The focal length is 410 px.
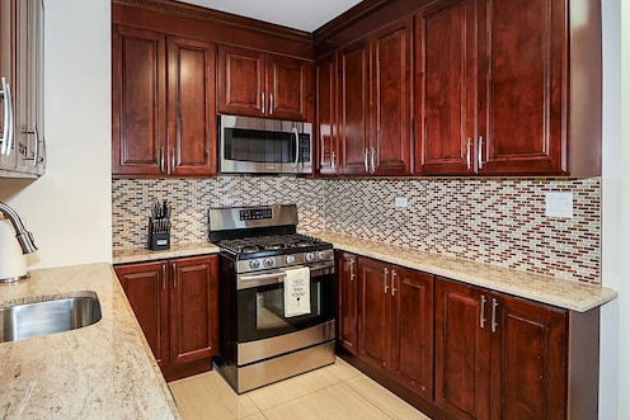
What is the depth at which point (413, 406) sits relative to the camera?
8.50 feet

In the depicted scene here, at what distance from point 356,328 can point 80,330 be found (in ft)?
6.44

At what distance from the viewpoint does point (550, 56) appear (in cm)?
183

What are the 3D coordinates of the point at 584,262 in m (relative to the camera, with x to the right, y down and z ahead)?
(1.34, 0.26, 2.01)

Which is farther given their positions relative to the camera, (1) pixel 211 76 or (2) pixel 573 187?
(1) pixel 211 76

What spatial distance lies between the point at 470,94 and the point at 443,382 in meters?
1.60

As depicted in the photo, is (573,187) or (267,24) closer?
(573,187)

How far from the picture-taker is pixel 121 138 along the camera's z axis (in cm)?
277

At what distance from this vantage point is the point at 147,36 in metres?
2.83

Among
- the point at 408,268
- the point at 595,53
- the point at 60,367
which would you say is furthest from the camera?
the point at 408,268

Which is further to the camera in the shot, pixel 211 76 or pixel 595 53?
pixel 211 76

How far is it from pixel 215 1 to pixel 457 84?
5.92 feet

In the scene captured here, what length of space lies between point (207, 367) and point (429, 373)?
5.36 ft

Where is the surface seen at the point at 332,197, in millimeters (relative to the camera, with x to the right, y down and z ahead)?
(166, -123, 3899)

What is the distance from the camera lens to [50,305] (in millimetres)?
1803

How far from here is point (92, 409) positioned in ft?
3.07

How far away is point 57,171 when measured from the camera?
242 centimetres

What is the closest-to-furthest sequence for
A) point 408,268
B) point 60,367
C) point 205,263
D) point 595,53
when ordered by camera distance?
point 60,367 → point 595,53 → point 408,268 → point 205,263

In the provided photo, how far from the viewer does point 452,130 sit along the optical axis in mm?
2291

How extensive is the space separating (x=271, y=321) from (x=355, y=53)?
2.05 meters

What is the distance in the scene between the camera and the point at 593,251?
6.46ft

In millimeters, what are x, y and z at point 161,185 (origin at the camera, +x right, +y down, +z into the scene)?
(-1174, -188, 3200)

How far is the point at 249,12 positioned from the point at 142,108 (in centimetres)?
107
